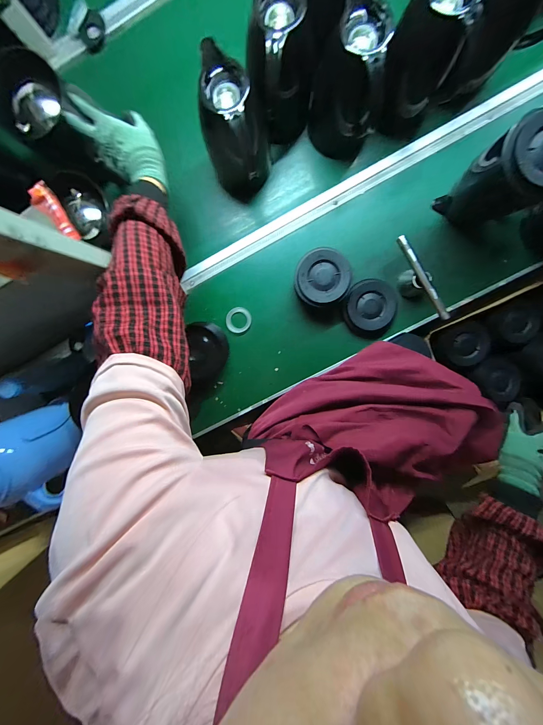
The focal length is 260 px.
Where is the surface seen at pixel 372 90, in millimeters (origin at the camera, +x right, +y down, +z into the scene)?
(156, -419, 398)

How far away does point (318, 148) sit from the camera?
0.558 m

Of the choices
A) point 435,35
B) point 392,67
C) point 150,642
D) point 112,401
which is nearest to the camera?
point 150,642

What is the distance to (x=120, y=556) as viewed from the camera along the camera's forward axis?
0.534ft

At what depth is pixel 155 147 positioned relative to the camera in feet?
1.311

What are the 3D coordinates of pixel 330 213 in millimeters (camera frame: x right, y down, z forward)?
(132, -334, 579)

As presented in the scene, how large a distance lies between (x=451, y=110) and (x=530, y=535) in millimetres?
777

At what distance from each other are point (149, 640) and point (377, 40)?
2.359 feet

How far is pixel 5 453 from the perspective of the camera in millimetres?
393

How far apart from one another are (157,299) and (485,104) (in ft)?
2.531

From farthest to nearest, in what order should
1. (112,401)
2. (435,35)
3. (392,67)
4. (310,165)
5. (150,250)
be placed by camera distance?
1. (310,165)
2. (392,67)
3. (435,35)
4. (150,250)
5. (112,401)

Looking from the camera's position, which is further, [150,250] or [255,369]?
[255,369]

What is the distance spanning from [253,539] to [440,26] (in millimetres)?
724

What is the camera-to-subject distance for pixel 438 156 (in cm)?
55.3

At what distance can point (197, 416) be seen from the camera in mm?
644

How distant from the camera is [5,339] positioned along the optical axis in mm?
485

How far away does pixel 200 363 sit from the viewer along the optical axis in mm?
619

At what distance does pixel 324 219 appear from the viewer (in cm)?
58.3

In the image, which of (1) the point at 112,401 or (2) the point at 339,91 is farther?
(2) the point at 339,91

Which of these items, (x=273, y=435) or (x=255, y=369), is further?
(x=255, y=369)

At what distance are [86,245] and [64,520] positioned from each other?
0.285 m

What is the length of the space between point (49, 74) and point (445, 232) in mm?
757

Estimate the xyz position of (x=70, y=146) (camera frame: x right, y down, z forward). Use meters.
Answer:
(-0.340, -0.365, 0.437)
